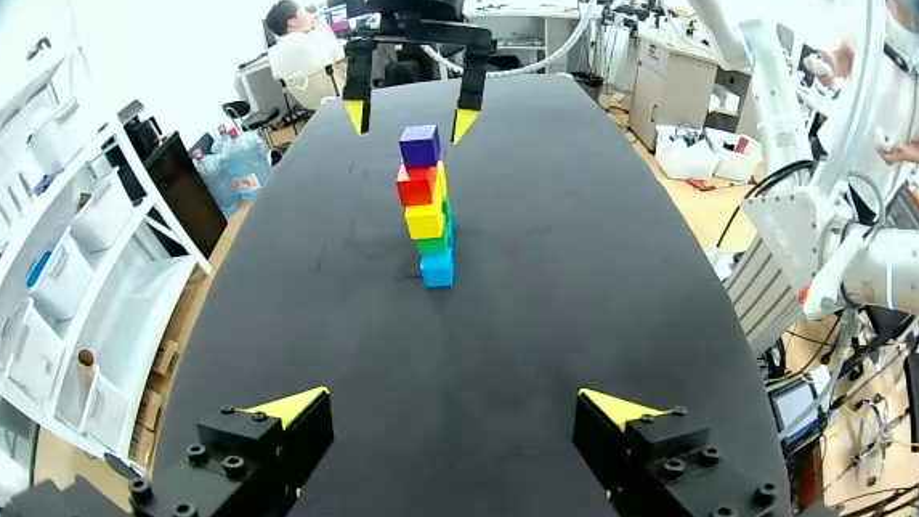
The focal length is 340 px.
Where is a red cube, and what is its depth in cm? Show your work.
Pixel: (416, 182)
Edges: (396, 183), (434, 189)
Apparent span = √((434 − 396)² + (189 − 183)²) = 38 px
True span ≈ 3.5 cm
Depth = focal length × true span ÷ apparent span = 340 × 3.5 ÷ 38 = 31.3 cm
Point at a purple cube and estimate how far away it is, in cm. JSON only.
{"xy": [421, 142], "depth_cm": 28.6}
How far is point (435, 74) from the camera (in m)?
2.303
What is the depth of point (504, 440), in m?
0.256
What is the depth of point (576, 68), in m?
2.495
